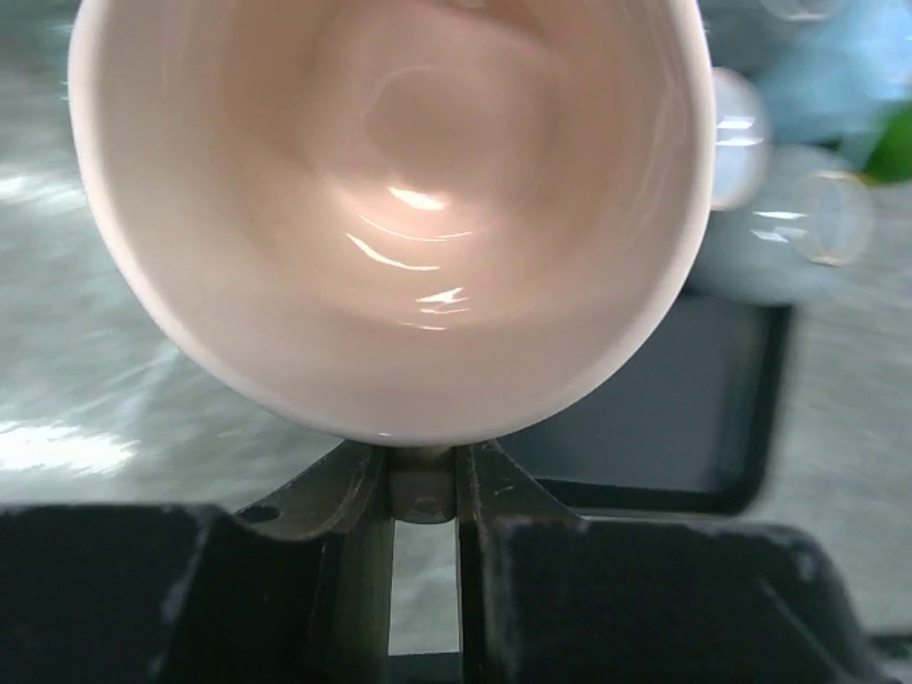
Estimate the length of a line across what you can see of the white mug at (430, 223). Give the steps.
Actual size ≈ 9.7 cm
Endpoints: (97, 223), (704, 223)
Size in pixels = 704 - 97 = 607 px
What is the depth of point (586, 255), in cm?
11.7
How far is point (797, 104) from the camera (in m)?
0.313
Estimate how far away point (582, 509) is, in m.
0.335
